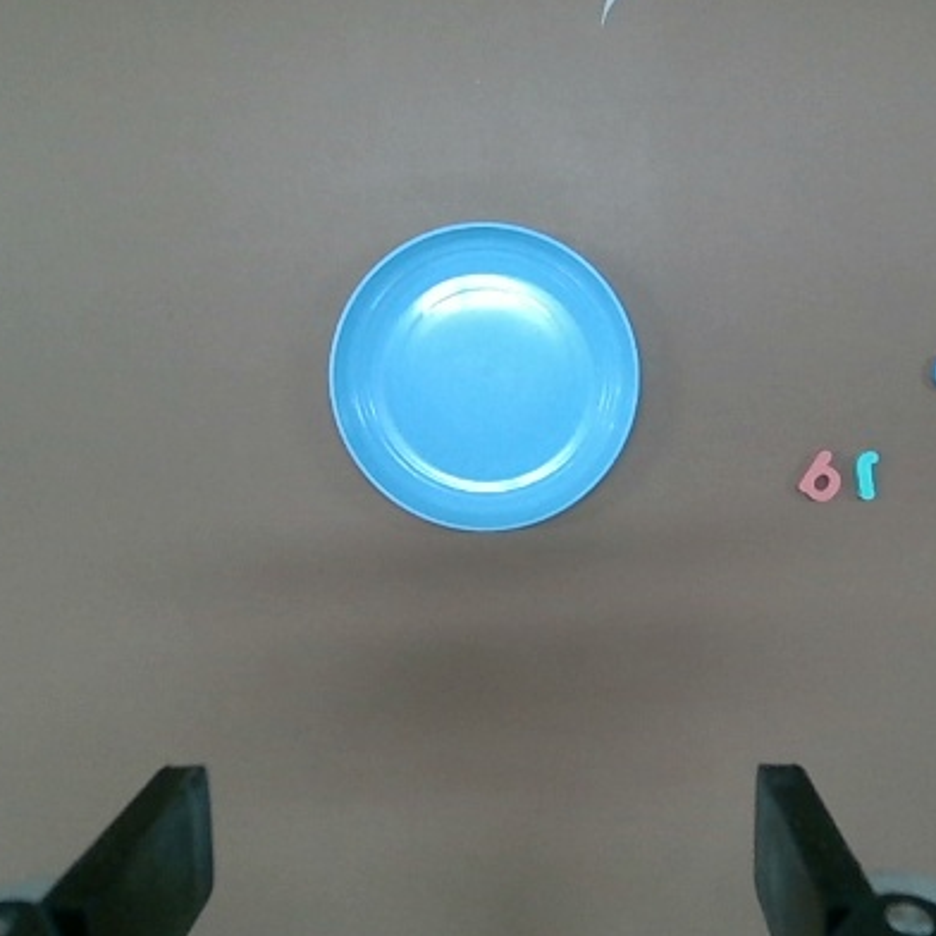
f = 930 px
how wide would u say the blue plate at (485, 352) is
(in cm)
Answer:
19.7
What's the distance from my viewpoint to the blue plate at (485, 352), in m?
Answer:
0.609
